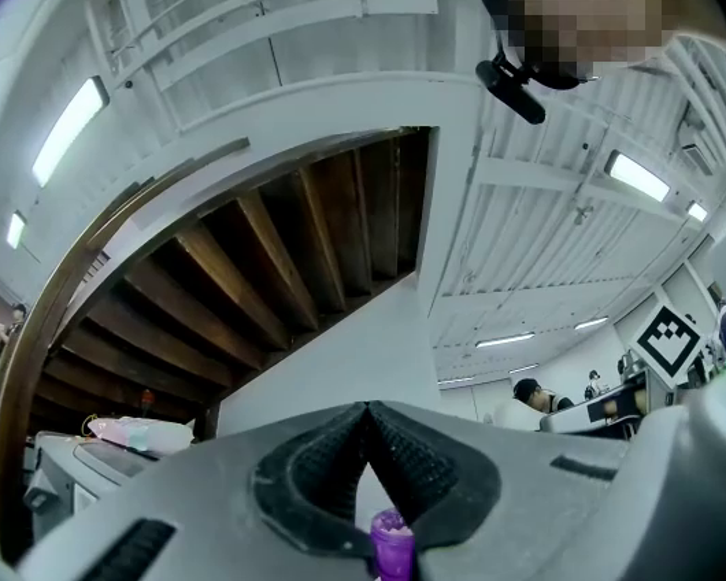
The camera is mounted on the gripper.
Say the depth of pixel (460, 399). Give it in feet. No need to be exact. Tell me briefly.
The camera is 19ft from pixel (460, 399).
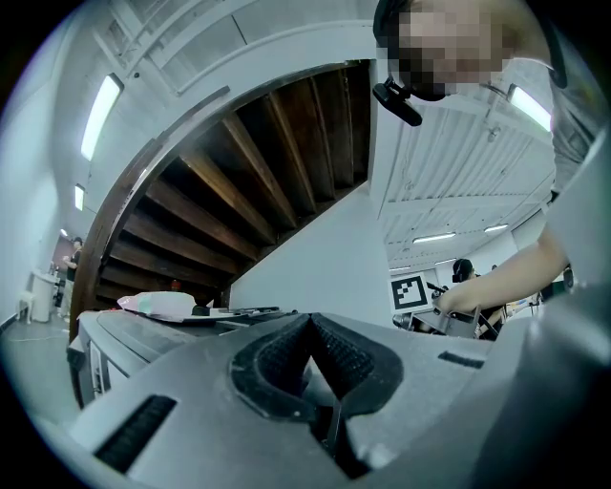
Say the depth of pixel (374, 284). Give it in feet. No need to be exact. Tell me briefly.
The camera is 4ft from pixel (374, 284).
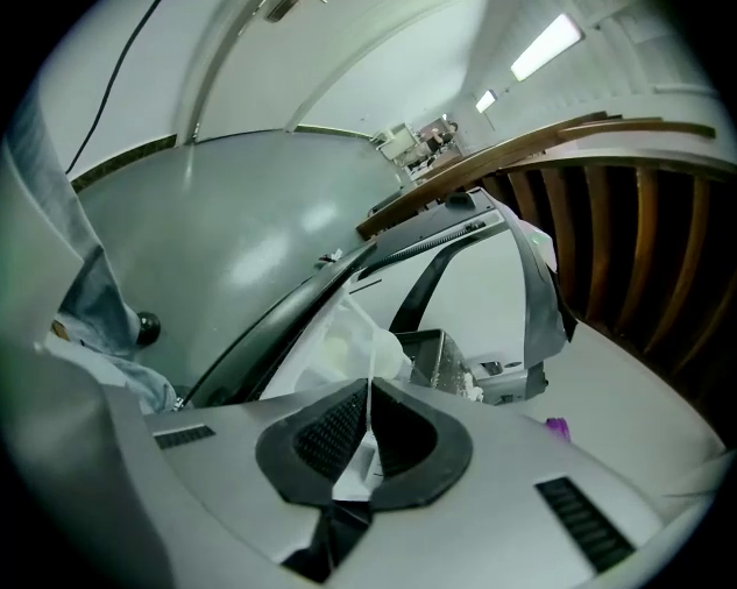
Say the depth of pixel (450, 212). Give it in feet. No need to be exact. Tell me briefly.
The camera is 2ft from pixel (450, 212).
